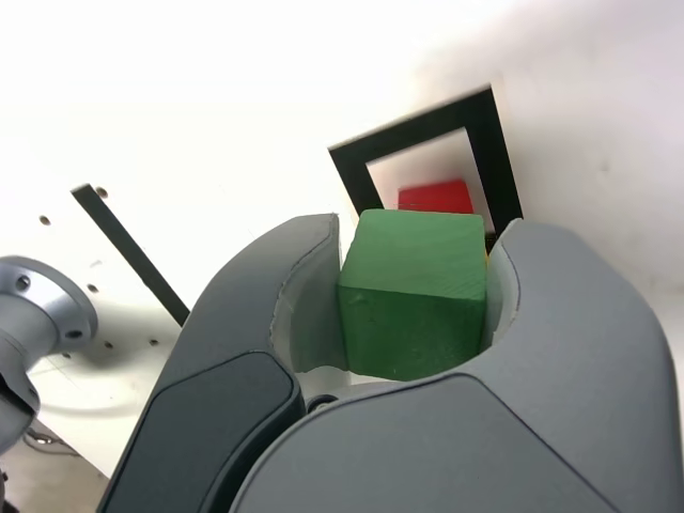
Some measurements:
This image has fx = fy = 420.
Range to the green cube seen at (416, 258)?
11.1 cm.
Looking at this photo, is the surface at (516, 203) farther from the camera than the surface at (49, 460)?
No.
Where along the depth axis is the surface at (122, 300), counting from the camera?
35.7 cm.
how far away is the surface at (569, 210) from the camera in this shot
25.3 cm.
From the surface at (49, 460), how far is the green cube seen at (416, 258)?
298.7 cm.
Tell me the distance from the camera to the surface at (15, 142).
28.5 cm.
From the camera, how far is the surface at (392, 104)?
23.4 cm.
